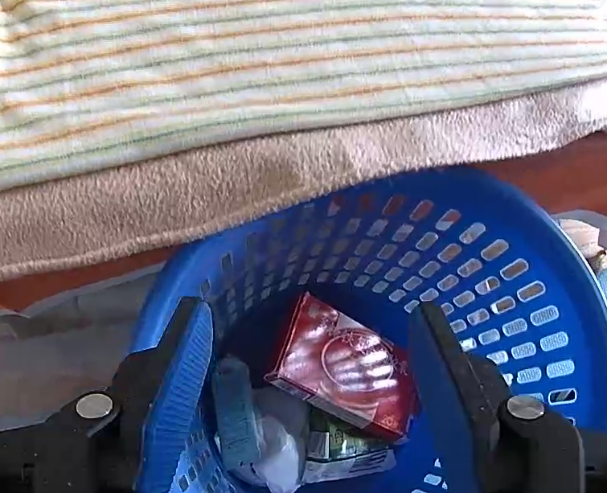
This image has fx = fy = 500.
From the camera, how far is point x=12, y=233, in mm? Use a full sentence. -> The distance between the lens and point x=12, y=233 is 153 millimetres.
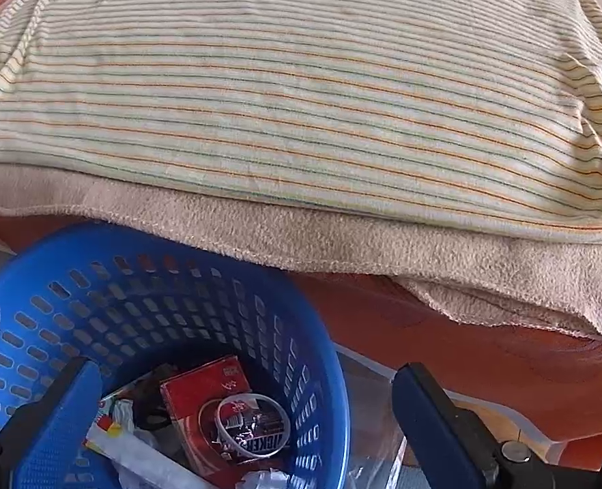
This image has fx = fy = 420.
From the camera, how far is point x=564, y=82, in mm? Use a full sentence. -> The distance between the lens and point x=564, y=82 is 223 millimetres.
